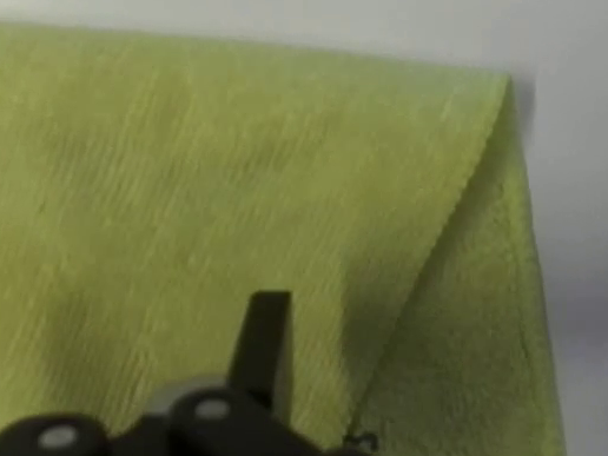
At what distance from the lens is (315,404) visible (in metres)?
0.190

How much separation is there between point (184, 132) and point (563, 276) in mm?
89

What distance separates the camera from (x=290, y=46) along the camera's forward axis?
184 mm

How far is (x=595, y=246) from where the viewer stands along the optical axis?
18.9 centimetres

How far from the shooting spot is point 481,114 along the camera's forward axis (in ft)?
0.588

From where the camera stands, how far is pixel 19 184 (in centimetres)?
18.8

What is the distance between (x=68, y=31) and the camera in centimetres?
18.5

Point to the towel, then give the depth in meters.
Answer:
(20, 186), 0.188 meters

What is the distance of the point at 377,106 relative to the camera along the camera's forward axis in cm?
18.4

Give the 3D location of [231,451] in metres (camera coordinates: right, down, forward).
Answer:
(-0.008, 0.027, 0.104)

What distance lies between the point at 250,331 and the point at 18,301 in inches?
2.69

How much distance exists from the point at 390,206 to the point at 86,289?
6.7 centimetres

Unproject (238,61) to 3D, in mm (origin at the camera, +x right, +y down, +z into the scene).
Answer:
(-14, -35, 184)

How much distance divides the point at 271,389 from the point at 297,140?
0.242ft

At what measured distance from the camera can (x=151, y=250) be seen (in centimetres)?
18.8
